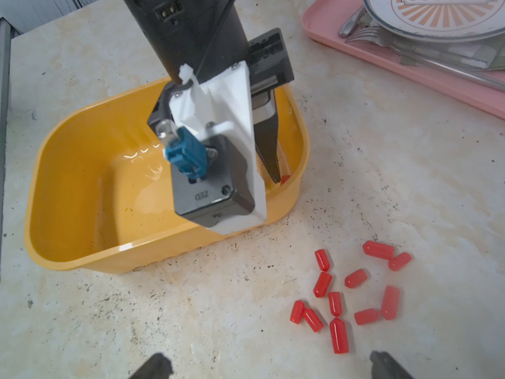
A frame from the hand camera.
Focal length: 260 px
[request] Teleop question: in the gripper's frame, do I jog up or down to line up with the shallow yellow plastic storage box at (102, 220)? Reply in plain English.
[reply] Move down.
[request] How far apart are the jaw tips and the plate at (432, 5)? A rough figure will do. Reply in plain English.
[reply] I'd put it at 40 cm.
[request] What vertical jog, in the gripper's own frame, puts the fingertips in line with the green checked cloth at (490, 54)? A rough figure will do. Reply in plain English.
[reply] Move the gripper 10 cm up.
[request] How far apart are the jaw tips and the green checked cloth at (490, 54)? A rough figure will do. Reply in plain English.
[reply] I'd put it at 35 cm.
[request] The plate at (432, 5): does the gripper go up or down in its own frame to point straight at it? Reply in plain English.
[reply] Shift up.
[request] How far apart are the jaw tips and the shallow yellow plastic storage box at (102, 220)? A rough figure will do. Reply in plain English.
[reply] I'd put it at 26 cm.
